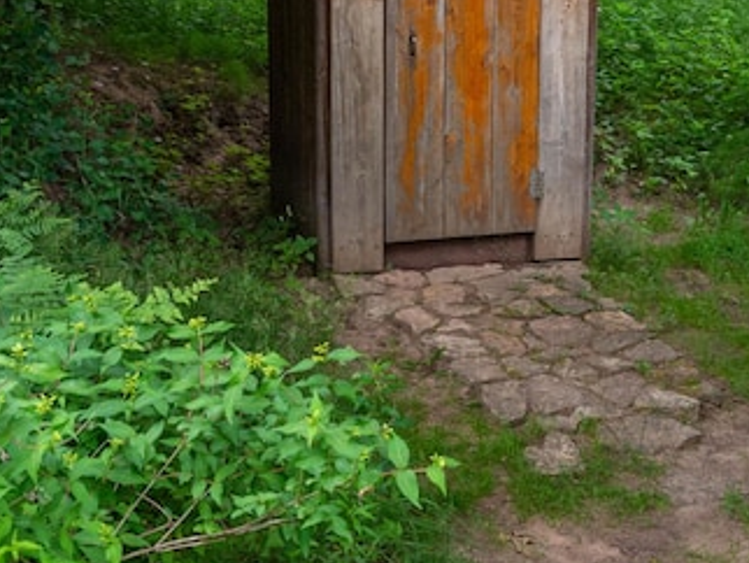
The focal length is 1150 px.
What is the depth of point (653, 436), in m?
4.805
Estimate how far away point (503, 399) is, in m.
5.025
